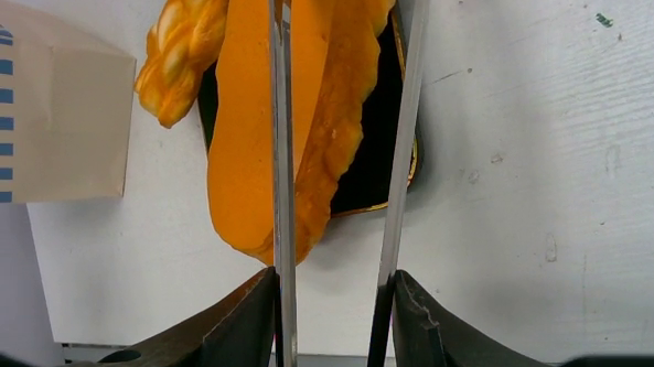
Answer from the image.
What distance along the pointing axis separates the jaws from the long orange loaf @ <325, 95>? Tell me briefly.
About 10.1 centimetres, forward only.

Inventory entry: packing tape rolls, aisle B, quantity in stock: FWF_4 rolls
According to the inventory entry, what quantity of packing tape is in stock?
The quantity in stock is FWF_4 rolls.

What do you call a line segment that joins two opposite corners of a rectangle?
A diagonal

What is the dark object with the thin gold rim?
A black tray

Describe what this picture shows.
A gripper with two thin metal fingers is above a long orange loaf and a small braided one on a black tray, with a beige box-like object to the left on a pale surface.

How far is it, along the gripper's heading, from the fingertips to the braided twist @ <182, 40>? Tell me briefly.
Estimated 20.4 centimetres.

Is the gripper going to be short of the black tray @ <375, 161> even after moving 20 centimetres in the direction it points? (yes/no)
no

